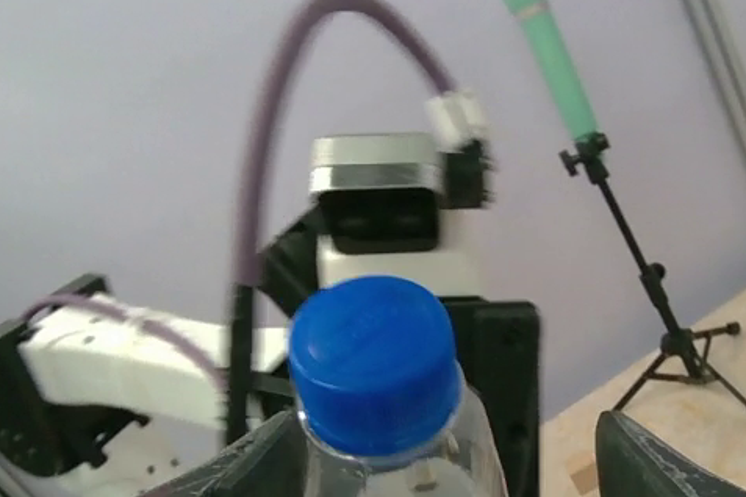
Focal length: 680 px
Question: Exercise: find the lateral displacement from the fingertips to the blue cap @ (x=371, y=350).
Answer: left: 0.013 m

